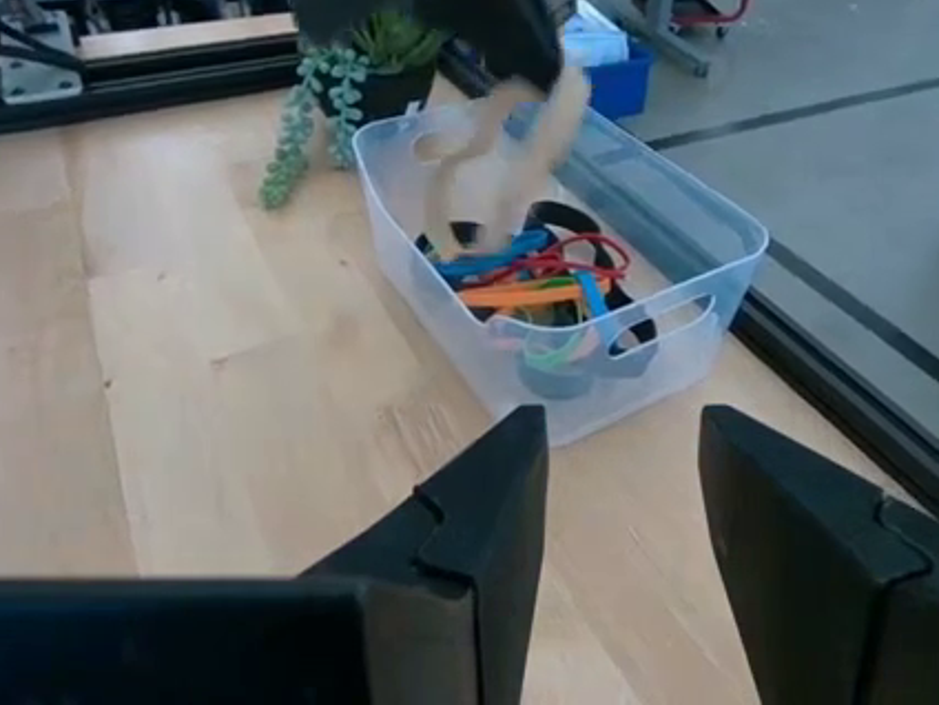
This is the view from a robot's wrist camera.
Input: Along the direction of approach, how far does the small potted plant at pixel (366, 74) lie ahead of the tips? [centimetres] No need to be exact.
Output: Approximately 42 cm.
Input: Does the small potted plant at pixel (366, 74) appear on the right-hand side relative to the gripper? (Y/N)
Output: N
